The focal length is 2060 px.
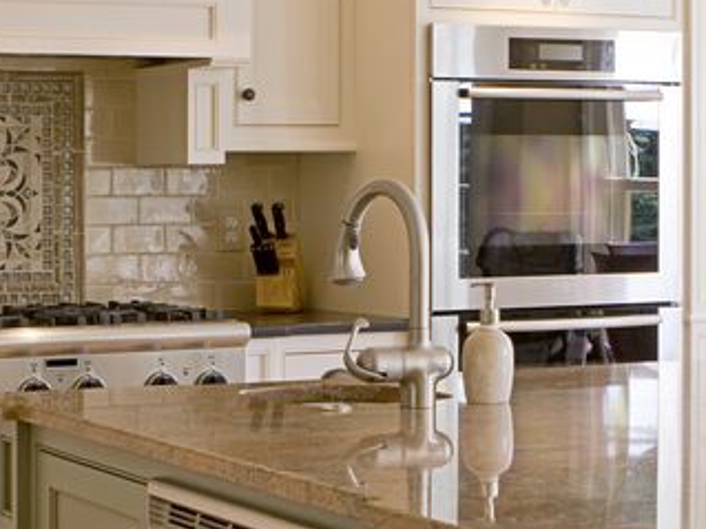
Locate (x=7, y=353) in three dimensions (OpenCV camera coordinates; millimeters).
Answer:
(-778, 200, 4681)

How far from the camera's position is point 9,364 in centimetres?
469

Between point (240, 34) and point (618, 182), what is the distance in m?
1.10

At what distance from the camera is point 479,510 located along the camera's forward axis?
83.0 inches

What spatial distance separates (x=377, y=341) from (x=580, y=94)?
0.88 metres

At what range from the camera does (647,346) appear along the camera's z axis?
18.2 ft

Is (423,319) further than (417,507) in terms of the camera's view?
Yes

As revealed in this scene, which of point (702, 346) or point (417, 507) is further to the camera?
point (702, 346)

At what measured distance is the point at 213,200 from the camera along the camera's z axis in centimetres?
573

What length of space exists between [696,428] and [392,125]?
2.61m

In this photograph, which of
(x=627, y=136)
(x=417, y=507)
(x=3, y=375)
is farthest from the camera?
(x=627, y=136)

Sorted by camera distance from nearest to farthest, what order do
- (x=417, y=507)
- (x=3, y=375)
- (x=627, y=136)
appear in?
(x=417, y=507), (x=3, y=375), (x=627, y=136)

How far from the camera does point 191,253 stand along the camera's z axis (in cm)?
569

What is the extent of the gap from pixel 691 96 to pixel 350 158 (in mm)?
964

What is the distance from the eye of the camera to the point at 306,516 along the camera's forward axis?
2422 millimetres

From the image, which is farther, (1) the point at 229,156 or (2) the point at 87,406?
(1) the point at 229,156

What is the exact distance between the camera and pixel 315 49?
18.0 feet

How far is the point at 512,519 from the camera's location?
2055 mm

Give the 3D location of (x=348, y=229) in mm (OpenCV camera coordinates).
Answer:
(-6, -53, 3058)

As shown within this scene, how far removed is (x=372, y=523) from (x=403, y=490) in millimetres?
103

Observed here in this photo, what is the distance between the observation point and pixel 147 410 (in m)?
3.02

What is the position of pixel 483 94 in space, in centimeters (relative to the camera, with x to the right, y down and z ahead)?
(34, -44, 530)

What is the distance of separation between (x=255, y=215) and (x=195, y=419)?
2.80 m
